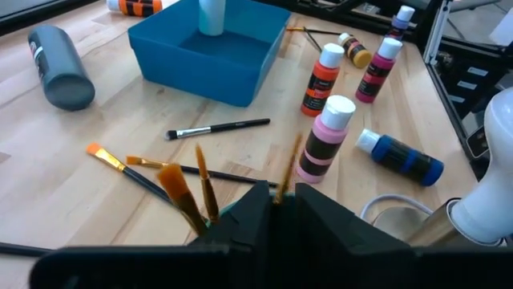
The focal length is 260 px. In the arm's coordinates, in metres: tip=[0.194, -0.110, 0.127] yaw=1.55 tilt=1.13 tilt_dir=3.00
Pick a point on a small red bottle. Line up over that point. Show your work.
Small red bottle: at (383, 59)
Where the gripper would land: (228, 286)
Gap right in the image ≈ 0.192 m
Gap up in the image ≈ 0.296 m
Image right, in the arm's axes = (cos(yaw), sin(yaw)) = (cos(1.55), sin(1.55)) = (0.021, 1.000)
Image up, in the arm's axes = (-sin(yaw), cos(yaw)) = (-1.000, 0.021)
Move = gap right × image right + gap up × image up = 0.192 × (0.021, 1.000) + 0.296 × (-1.000, 0.021) = (-0.292, 0.198) m
Target = tip + move = (0.194, -0.110) + (-0.292, 0.198) = (-0.098, 0.088) m
Distance to move = √((-0.292)² + 0.198²) = 0.353 m
Lined up before moving (within 0.02 m)? 0.353 ≥ 0.02, so no
